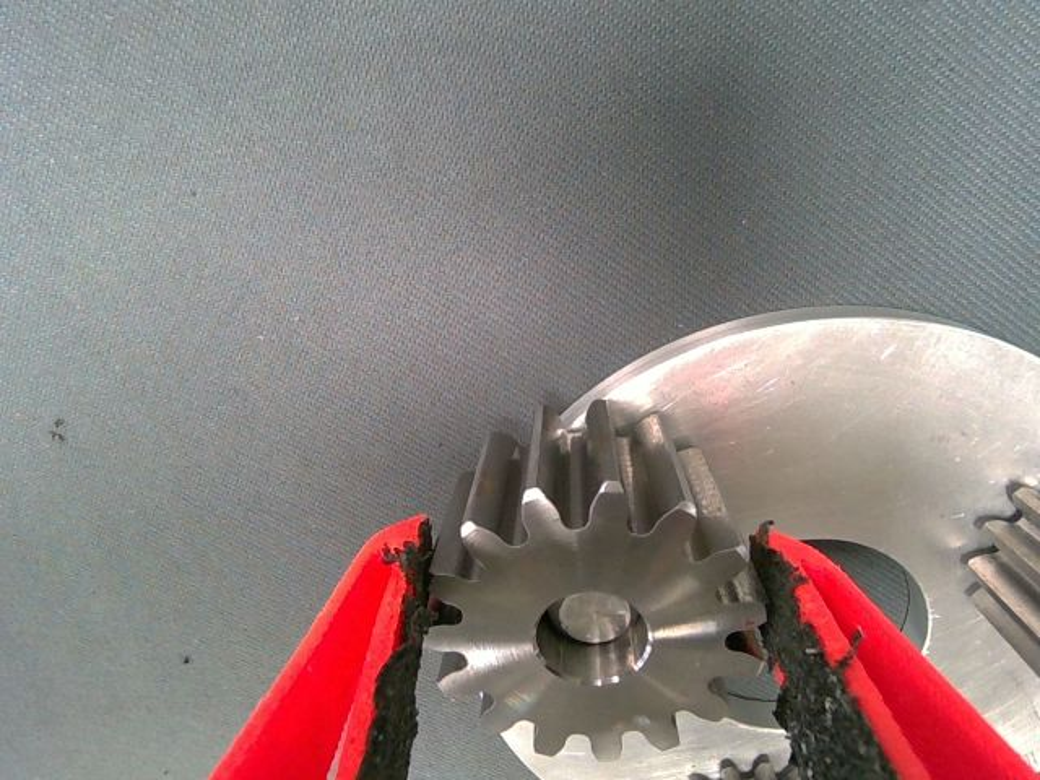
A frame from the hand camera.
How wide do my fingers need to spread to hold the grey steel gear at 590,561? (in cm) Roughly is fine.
4 cm

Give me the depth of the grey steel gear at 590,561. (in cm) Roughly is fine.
8 cm

